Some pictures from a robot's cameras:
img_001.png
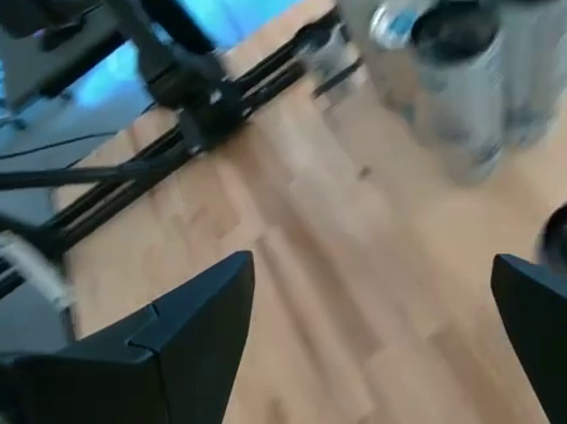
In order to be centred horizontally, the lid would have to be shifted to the left.
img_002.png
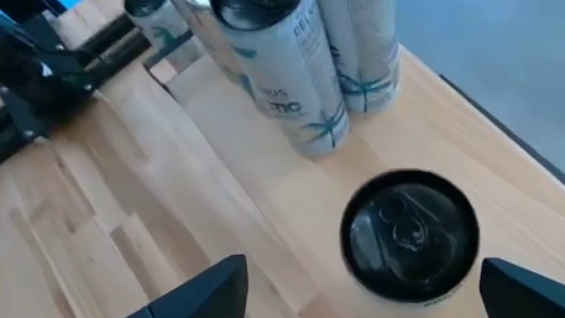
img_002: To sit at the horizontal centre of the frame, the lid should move left.
